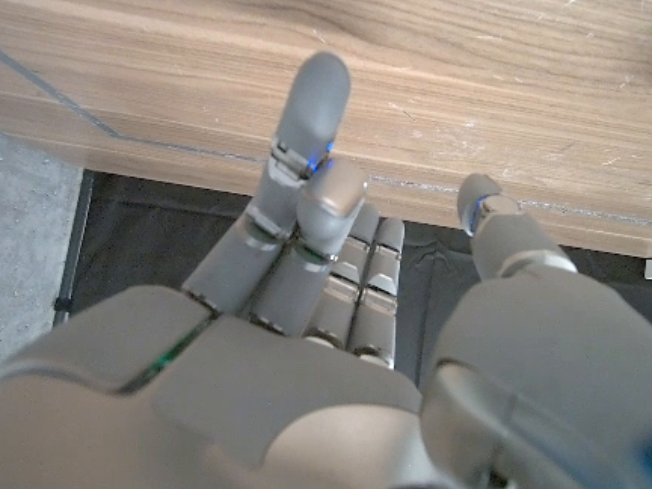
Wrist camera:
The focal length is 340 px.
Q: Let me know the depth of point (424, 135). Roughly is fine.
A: 34 centimetres
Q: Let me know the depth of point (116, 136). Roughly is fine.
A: 50 centimetres
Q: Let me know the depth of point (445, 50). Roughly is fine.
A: 22 centimetres
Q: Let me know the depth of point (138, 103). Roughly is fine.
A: 39 centimetres
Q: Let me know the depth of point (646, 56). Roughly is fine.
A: 19 centimetres
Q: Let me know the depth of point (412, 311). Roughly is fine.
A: 74 centimetres
